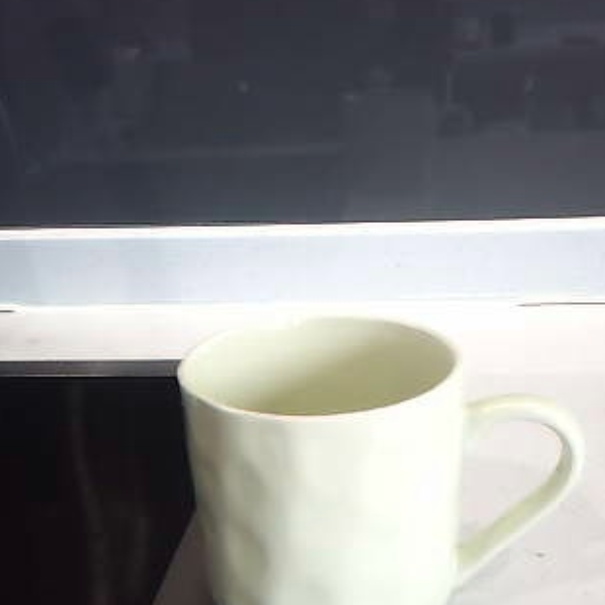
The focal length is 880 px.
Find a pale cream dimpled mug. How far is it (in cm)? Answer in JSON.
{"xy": [334, 486], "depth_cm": 25.6}
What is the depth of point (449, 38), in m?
0.565
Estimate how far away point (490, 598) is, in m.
0.309
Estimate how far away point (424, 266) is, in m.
0.597
